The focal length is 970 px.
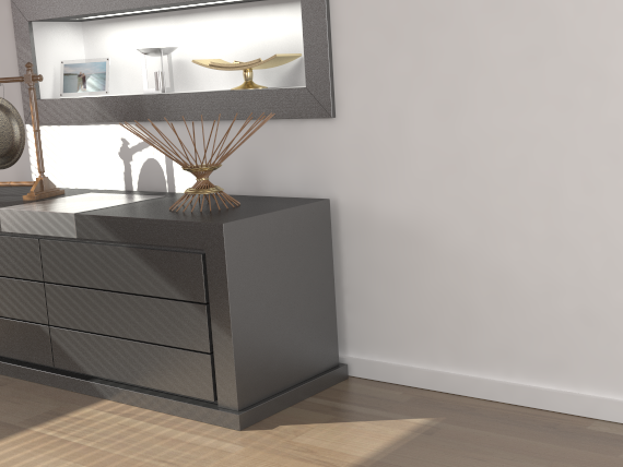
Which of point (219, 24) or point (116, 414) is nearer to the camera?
point (116, 414)

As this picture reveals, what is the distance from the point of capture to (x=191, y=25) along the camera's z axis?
3.78 meters

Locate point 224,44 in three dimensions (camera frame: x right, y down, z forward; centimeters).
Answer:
(-33, -71, 369)

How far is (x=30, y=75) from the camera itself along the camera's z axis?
3.56m

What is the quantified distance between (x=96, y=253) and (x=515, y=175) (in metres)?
1.32

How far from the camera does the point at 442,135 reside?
289 cm

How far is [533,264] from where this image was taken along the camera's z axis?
277cm

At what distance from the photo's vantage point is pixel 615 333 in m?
2.65

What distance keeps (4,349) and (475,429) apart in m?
1.76

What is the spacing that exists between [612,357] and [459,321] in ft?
1.59

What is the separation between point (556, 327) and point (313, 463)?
807 mm

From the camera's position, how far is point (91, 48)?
13.6 feet

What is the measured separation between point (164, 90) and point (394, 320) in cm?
132

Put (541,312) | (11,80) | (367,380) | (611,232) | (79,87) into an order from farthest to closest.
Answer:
(79,87) > (11,80) > (367,380) > (541,312) > (611,232)

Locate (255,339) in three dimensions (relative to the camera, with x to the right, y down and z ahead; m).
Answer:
(-0.17, 0.31, 2.86)

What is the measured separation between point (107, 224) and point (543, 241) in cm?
133

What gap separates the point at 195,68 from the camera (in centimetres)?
380

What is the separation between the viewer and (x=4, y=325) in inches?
137

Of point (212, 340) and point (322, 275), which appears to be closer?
point (212, 340)

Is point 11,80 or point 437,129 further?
point 11,80

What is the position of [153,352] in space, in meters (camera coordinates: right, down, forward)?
(-0.49, 0.37, 3.00)

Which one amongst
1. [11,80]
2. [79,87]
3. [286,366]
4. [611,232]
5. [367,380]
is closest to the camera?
[611,232]

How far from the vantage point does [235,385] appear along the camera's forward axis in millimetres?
2803
